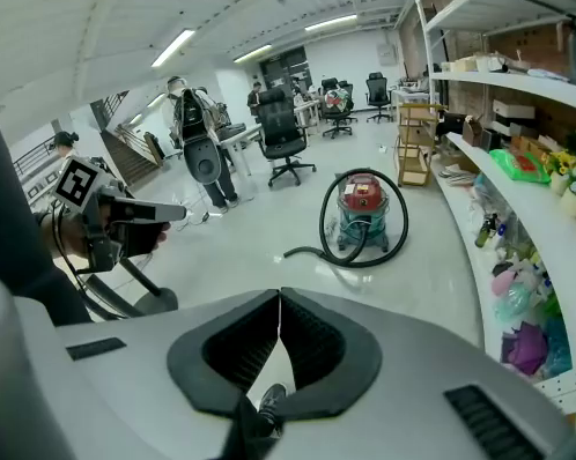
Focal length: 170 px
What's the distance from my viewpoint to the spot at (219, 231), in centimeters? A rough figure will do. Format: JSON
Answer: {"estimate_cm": 180}
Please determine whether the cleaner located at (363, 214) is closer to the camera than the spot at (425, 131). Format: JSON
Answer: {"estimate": true}
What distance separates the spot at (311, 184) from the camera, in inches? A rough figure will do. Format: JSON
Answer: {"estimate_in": 80}
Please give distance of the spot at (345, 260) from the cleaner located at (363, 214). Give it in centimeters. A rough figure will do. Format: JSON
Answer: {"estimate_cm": 29}
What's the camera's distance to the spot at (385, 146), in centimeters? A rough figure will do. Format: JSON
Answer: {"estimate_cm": 236}
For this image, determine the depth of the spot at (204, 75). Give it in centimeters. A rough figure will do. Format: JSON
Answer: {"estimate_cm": 339}
